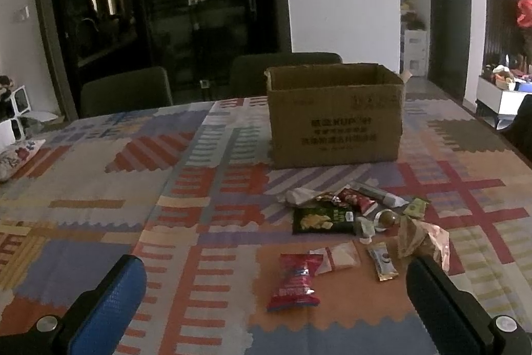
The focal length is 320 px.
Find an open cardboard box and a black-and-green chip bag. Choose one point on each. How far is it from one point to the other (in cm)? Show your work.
Open cardboard box: at (334, 115), depth: about 51.4 cm
Black-and-green chip bag: at (322, 220), depth: about 43.1 cm
Offset in the image plane: about 16.4 cm
Depth offset = 51.4 - 43.1 = 8.3 cm
Total distance = sqrt(offset in the image plane^2 + depth offset^2) = sqrt(16.4^2 + 8.3^2) = 18.4 cm
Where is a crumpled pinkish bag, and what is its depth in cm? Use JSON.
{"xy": [426, 241], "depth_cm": 34.5}
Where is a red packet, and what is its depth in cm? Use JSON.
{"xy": [294, 282], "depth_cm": 32.5}
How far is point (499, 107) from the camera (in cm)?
202.8
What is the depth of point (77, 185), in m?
0.58
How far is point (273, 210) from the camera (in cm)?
47.7
